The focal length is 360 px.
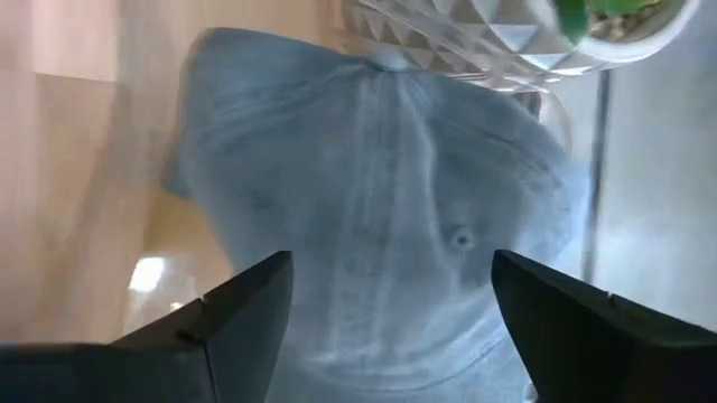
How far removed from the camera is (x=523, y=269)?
9.1 cm

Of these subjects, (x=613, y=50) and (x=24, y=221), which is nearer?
(x=613, y=50)

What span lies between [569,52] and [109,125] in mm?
211

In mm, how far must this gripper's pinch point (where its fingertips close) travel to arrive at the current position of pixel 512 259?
32

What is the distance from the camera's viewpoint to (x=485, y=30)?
0.139 metres

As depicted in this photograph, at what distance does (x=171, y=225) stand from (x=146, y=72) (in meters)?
0.081

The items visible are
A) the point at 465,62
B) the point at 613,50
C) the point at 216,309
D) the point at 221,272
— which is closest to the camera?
the point at 216,309

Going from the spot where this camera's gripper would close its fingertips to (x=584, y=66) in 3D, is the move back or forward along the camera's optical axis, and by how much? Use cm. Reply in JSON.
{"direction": "forward", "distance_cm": 3.7}

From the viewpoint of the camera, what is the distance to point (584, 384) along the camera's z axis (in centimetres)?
7.0

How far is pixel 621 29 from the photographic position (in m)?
0.139

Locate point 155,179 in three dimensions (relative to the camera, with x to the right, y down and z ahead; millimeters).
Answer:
(-111, -12, 193)

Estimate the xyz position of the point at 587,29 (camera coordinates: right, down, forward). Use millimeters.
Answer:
(79, -62, 128)

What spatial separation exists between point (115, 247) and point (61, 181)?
0.041 m

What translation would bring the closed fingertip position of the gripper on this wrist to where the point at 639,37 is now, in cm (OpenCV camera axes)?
(10.0, -8.5, 3.6)

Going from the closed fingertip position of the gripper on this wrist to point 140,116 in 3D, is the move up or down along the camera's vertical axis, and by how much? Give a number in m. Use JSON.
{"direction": "up", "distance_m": 0.063}

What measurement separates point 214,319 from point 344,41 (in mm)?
202

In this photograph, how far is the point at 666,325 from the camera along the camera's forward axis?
2.54 inches

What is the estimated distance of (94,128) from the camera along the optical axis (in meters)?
0.180

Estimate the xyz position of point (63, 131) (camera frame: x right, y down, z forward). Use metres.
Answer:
(-0.146, -0.035, 0.175)

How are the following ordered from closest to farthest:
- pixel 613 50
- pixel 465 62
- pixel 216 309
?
pixel 216 309 < pixel 613 50 < pixel 465 62

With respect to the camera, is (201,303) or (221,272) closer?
(201,303)

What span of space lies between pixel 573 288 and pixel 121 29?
0.731 feet

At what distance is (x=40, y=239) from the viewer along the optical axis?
0.575 ft

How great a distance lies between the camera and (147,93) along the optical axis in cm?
18.8

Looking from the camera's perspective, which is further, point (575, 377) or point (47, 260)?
point (47, 260)

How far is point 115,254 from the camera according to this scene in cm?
18.8
